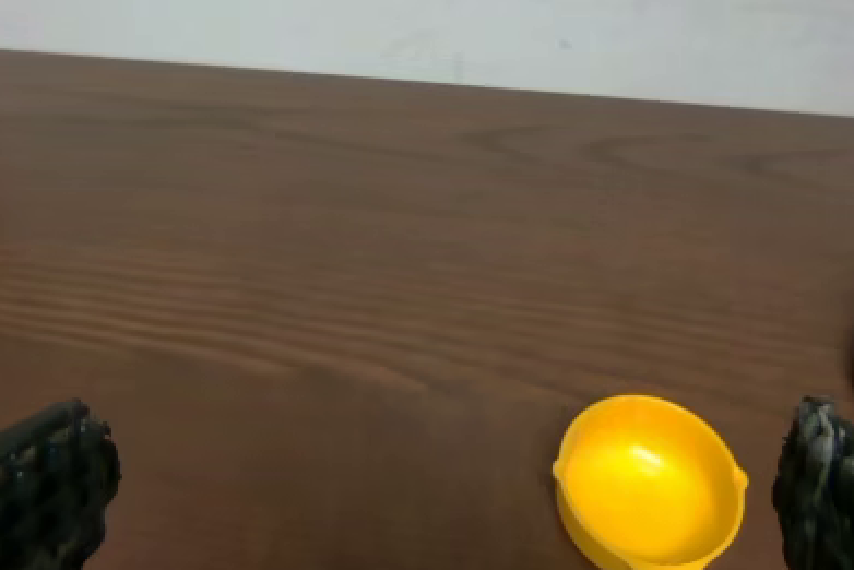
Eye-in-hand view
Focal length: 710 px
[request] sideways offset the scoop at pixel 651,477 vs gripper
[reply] Seen from the wrist camera, the scoop at pixel 651,477 is offset from the fingertips by 7.7 centimeters right.
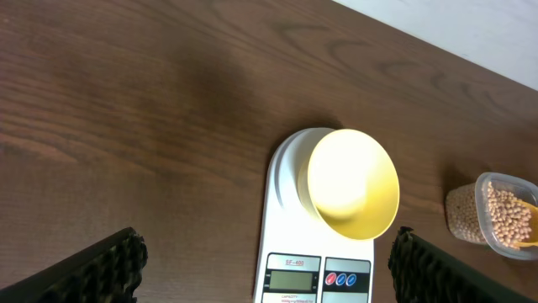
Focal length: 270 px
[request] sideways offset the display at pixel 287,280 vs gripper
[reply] Seen from the wrist camera, the display at pixel 287,280 is offset from the fingertips by 1.8 centimeters right.
